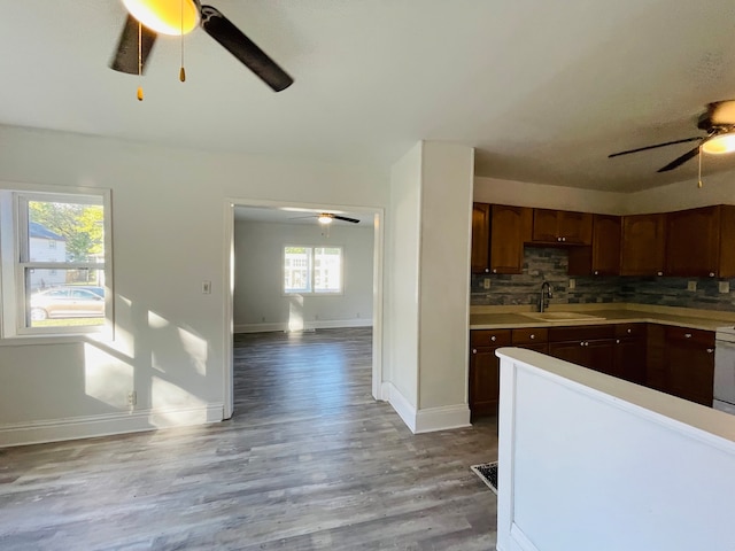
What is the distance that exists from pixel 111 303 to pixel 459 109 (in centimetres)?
316

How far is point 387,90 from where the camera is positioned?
6.24 feet

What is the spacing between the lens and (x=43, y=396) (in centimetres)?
259

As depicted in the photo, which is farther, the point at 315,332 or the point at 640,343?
the point at 315,332

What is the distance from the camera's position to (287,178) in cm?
311

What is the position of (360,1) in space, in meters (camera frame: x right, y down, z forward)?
(-0.03, -1.10, 1.28)

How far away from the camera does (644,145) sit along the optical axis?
106 inches

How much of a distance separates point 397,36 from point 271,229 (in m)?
6.15

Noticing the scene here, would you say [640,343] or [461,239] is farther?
[640,343]

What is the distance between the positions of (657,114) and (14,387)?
5.19 meters

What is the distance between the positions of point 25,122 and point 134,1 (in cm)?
230

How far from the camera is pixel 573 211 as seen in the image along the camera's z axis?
3.75m

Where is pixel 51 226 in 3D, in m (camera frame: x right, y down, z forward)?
(-2.67, -0.41, 2.68)

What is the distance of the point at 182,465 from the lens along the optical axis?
7.50 ft

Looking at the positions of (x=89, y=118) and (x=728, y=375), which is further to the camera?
(x=728, y=375)

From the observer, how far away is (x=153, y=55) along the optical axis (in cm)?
160

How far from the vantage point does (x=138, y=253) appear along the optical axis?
2764mm

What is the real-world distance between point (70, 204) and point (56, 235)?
285 millimetres

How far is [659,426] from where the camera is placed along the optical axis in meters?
0.93

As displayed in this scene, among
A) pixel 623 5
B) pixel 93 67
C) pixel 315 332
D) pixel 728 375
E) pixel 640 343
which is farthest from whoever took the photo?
pixel 315 332

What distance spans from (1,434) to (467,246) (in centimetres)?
409

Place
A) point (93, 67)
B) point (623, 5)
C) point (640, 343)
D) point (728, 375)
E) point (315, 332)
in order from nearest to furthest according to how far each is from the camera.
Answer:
point (623, 5)
point (93, 67)
point (728, 375)
point (640, 343)
point (315, 332)

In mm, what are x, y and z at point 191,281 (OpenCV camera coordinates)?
(-1608, 58, 2898)
